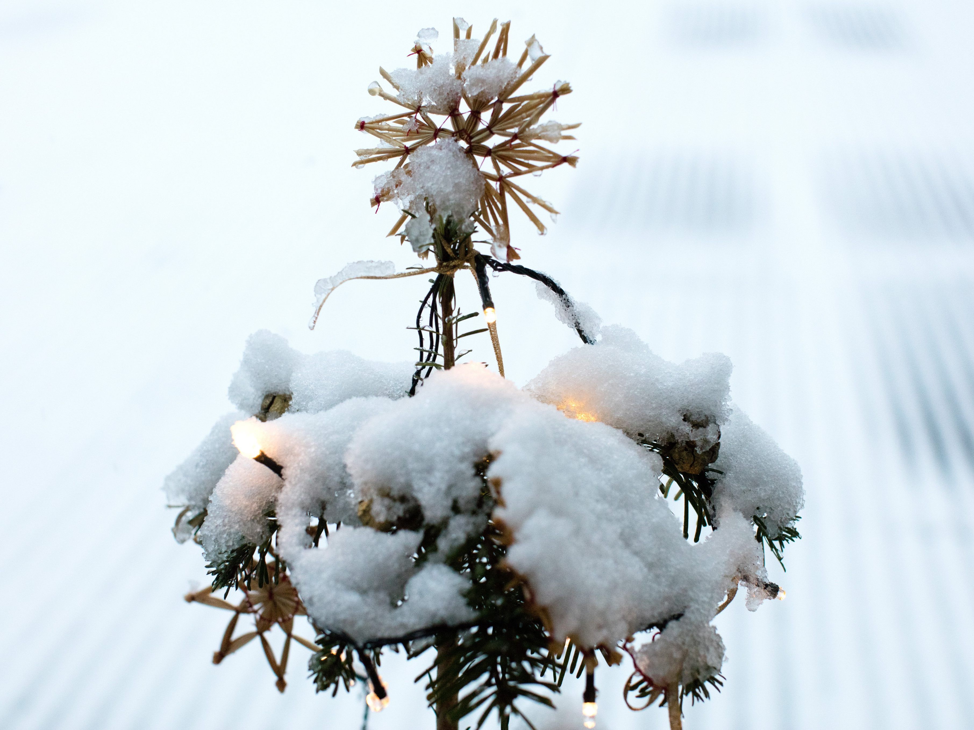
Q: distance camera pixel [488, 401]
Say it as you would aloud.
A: thirty-five centimetres
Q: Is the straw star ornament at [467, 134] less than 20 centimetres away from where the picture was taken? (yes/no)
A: no
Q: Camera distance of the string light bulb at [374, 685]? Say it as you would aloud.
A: thirty-four centimetres
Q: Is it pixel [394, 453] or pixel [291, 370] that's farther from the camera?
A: pixel [291, 370]
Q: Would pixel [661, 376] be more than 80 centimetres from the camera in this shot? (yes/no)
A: no
